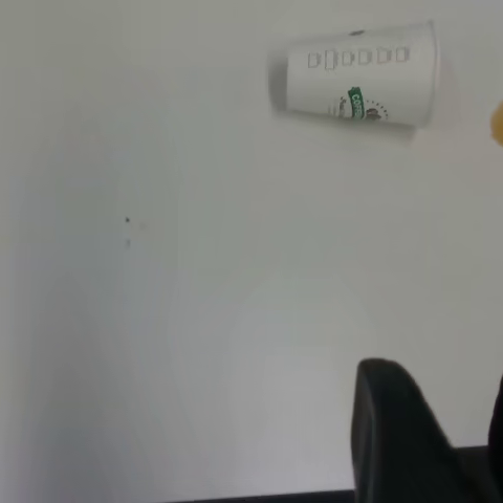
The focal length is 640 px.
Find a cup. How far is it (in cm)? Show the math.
Location: (364, 73)
Opposite edges: (286, 60), (438, 75)
Apparent span = √((438 − 286)² + (75 − 60)²) = 153 px
Actual span ≈ 12.3 cm
Depth = focal length × actual span ÷ apparent span = 640 × 12.3 ÷ 153 = 51.5 cm
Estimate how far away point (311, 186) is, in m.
0.570
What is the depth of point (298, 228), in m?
0.559
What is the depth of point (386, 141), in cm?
58.2
